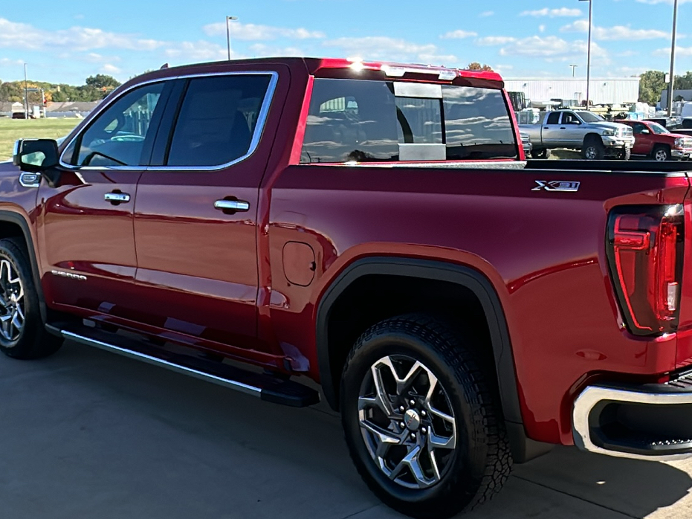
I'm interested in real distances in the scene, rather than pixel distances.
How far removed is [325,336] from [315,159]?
34.9 inches

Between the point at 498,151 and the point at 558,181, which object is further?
the point at 498,151

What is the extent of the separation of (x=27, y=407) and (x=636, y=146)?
3015 centimetres

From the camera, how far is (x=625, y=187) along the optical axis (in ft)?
10.0

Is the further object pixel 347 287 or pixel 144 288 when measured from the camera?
pixel 144 288

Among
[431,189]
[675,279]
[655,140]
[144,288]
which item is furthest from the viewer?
[655,140]

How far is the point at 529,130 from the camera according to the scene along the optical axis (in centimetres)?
3364

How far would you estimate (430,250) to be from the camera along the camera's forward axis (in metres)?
3.66

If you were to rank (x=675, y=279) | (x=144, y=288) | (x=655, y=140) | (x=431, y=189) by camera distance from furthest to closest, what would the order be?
(x=655, y=140) > (x=144, y=288) > (x=431, y=189) > (x=675, y=279)

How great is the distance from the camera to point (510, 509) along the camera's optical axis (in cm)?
392

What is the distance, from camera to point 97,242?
218 inches

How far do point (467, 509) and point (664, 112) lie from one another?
62306 millimetres

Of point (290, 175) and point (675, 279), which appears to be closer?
point (675, 279)

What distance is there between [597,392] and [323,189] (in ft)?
5.13

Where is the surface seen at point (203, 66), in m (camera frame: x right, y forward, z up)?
(-0.76, 5.10, 1.04)

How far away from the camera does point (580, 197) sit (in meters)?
3.16

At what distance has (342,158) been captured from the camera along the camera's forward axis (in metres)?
4.60

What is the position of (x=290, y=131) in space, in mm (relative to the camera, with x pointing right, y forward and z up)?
(-260, 4440, 604)

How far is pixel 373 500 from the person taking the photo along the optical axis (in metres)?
4.07

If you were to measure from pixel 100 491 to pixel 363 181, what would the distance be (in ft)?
5.98

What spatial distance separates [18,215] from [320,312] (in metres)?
2.97

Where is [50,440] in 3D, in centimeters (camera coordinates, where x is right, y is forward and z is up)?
(-153, 492, -94)

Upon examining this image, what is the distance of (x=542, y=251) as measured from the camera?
3270 millimetres
